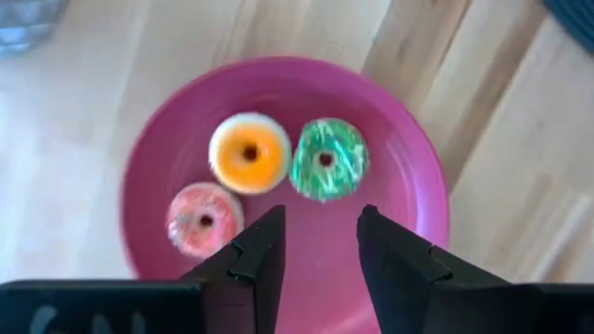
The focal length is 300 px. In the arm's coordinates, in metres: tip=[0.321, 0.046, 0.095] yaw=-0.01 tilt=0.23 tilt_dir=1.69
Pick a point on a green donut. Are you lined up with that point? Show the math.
Green donut: pixel (330, 160)
Spot straight below the gripper: (320, 187)
Offset right in the image ~ 0.007 m
Offset up in the image ~ 0.015 m
Image right, in the arm's axes = (cos(yaw), sin(yaw)) = (cos(-0.01), sin(-0.01)) = (1.000, -0.010)
Image up, in the arm's axes = (-sin(yaw), cos(yaw)) = (0.010, 1.000)
Move = offset right * image right + offset up * image up = 0.007 * (1.000, -0.010) + 0.015 * (0.010, 1.000) = (0.007, 0.015) m
New position = tip + move = (0.321, 0.046) + (0.007, 0.015) = (0.328, 0.061) m
Distance to move = sqrt(0.007**2 + 0.015**2) = 0.017 m
Lined up (within 0.02 m)? 0.017 < 0.02, so yes
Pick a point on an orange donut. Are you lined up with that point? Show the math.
Orange donut: pixel (251, 144)
Spot straight below the gripper: (320, 187)
Offset right in the image ~ -0.042 m
Offset up in the image ~ 0.026 m
Image right, in the arm's axes = (cos(yaw), sin(yaw)) = (cos(-0.01), sin(-0.01)) = (1.000, -0.010)
Image up, in the arm's axes = (-sin(yaw), cos(yaw)) = (0.010, 1.000)
Move = offset right * image right + offset up * image up = -0.042 * (1.000, -0.010) + 0.026 * (0.010, 1.000) = (-0.042, 0.026) m
New position = tip + move = (0.321, 0.046) + (-0.042, 0.026) = (0.279, 0.072) m
Distance to move = sqrt((-0.042)**2 + 0.026**2) = 0.049 m
Lined up (within 0.02 m)? 0.049 >= 0.02, so no
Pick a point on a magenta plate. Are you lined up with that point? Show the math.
Magenta plate: pixel (300, 89)
Spot straight below the gripper: (320, 187)
Offset right in the image ~ -0.012 m
Offset up in the image ~ 0.058 m
Image right, in the arm's axes = (cos(yaw), sin(yaw)) = (cos(-0.01), sin(-0.01)) = (1.000, -0.010)
Image up, in the arm's axes = (-sin(yaw), cos(yaw)) = (0.010, 1.000)
Move = offset right * image right + offset up * image up = -0.012 * (1.000, -0.010) + 0.058 * (0.010, 1.000) = (-0.011, 0.058) m
New position = tip + move = (0.321, 0.046) + (-0.011, 0.058) = (0.310, 0.104) m
Distance to move = sqrt((-0.011)**2 + 0.058**2) = 0.059 m
Lined up (within 0.02 m)? 0.059 >= 0.02, so no
